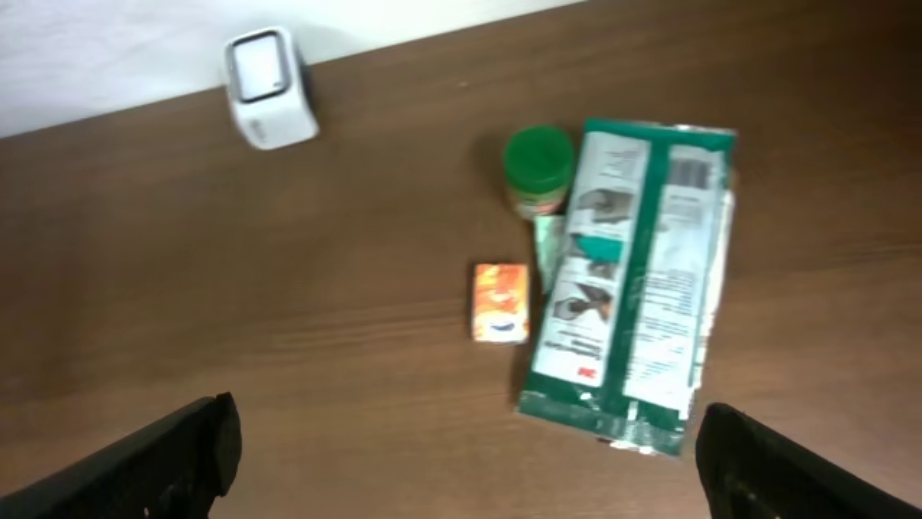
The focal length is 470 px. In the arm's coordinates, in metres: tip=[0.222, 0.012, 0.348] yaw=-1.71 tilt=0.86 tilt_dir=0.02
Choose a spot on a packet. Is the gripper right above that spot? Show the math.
Packet: pixel (612, 382)
Where the gripper would land: (528, 459)
Error right in the picture ~ 0.076 m
Error up in the picture ~ 0.060 m
Picture right, in the arm's axes = (cos(yaw), sin(yaw)) = (cos(-1.71), sin(-1.71)) = (-0.139, -0.990)
Picture up, in the arm's axes = (-sin(yaw), cos(yaw)) = (0.990, -0.139)
Move = error right * picture right + error up * picture up = 0.076 * (-0.139, -0.990) + 0.060 * (0.990, -0.139) = (0.049, -0.084) m
Target = tip + move = (0.222, 0.012) + (0.049, -0.084) = (0.271, -0.072) m
Length of the move = sqrt(0.049**2 + (-0.084)**2) = 0.097 m
Lined up (within 0.02 m)? 0.097 >= 0.02, so no
